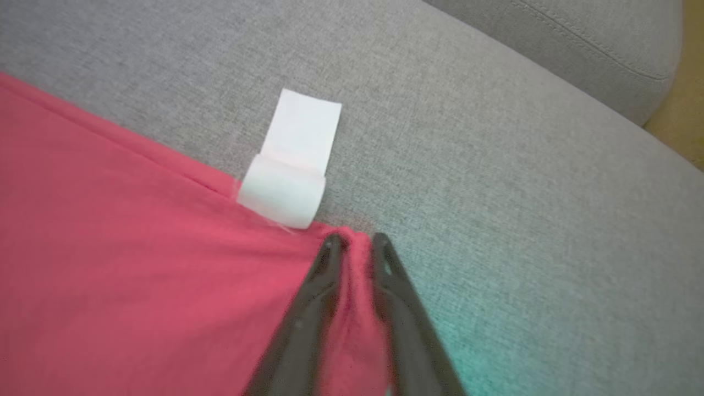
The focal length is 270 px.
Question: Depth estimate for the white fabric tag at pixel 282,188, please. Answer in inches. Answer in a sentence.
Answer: The distance from the camera to the white fabric tag at pixel 282,188 is 3 in.

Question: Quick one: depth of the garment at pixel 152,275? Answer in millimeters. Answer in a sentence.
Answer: Relative to the camera, the garment at pixel 152,275 sits at a depth of 79 mm.

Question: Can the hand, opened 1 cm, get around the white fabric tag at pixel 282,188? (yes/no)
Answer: No

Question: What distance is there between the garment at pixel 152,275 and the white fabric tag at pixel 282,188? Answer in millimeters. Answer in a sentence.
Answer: The actual distance between the garment at pixel 152,275 and the white fabric tag at pixel 282,188 is close to 46 mm.

